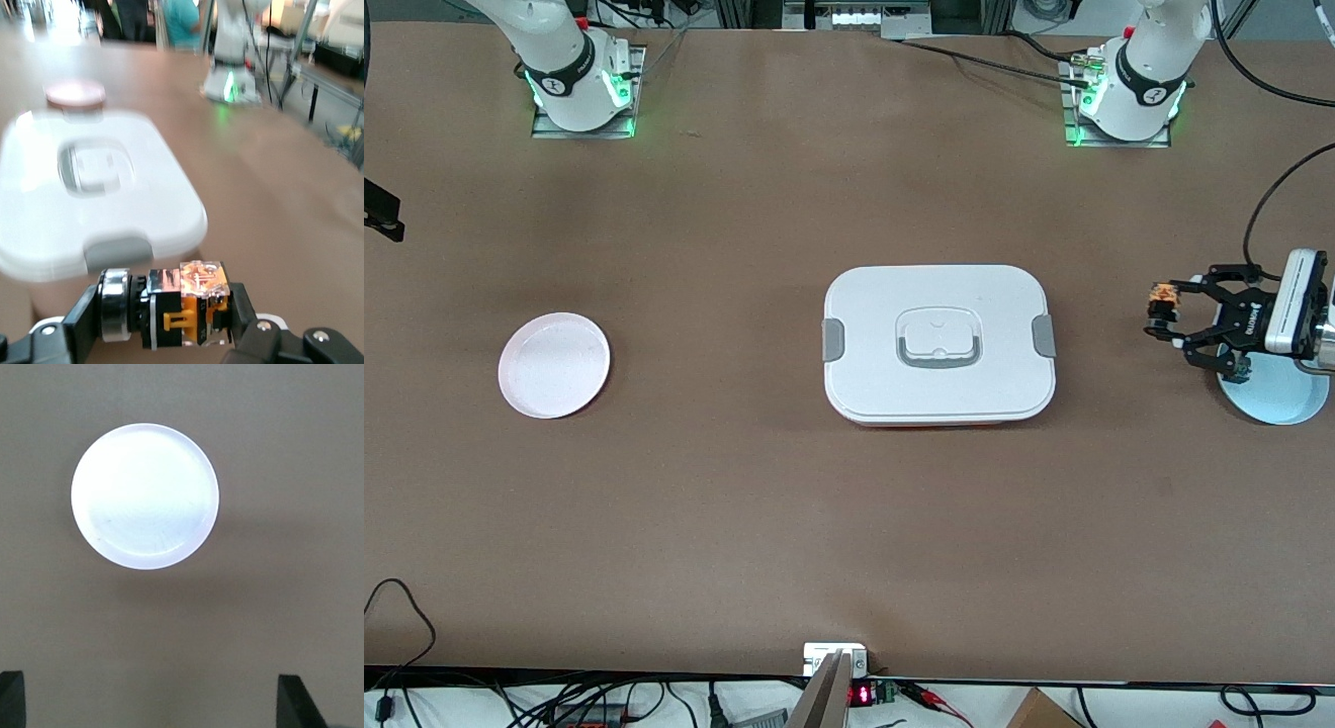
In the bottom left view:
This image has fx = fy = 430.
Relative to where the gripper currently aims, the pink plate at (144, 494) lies 3.5 cm left and 5.7 cm up.
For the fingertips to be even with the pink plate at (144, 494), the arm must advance 39.5 cm.
